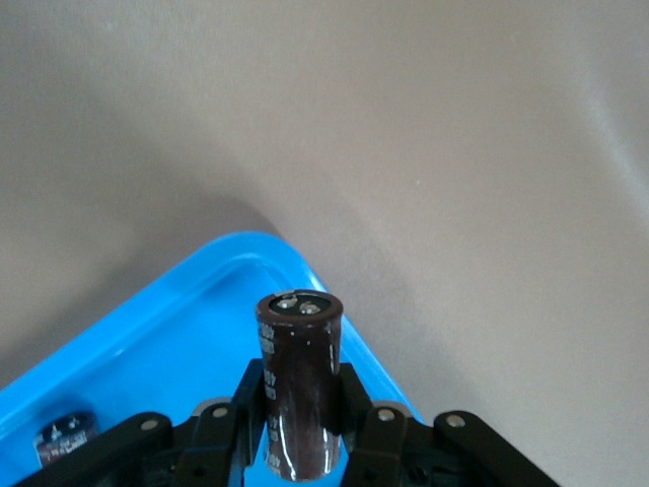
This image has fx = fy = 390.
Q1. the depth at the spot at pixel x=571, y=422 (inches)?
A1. 12.1 inches.

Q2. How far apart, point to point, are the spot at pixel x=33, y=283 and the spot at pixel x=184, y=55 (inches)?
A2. 5.9 inches.

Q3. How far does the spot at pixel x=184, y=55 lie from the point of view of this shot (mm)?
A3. 205 millimeters.

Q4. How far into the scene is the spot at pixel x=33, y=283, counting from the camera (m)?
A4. 0.216 meters.

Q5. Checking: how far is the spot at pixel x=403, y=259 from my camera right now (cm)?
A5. 25.2 centimeters.

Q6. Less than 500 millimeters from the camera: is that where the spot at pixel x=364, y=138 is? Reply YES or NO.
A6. YES.

